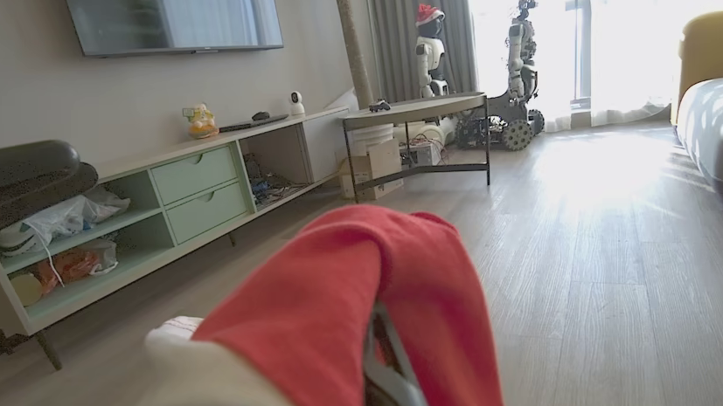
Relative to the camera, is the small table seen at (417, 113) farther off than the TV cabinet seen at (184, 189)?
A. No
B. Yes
B
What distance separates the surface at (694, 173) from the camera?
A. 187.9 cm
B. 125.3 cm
A
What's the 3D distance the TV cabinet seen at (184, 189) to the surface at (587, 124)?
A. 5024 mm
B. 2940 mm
B
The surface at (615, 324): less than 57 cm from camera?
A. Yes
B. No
B
